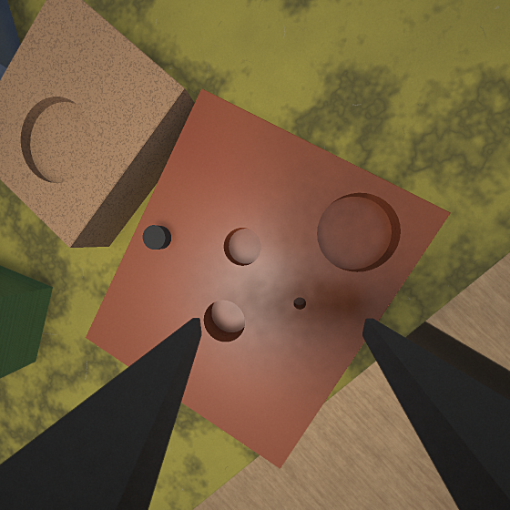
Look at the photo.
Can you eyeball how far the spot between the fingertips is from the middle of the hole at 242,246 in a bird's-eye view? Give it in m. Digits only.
0.042
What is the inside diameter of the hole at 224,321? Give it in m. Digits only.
0.027
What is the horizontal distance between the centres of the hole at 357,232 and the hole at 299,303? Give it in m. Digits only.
0.052
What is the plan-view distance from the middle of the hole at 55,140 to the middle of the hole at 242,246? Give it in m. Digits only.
0.138
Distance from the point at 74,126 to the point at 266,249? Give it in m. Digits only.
0.150
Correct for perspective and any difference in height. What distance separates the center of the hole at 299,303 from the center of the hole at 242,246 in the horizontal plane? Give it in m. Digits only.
0.048
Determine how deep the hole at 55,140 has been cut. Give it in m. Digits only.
0.006
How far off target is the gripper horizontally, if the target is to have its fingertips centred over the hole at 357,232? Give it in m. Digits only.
0.058
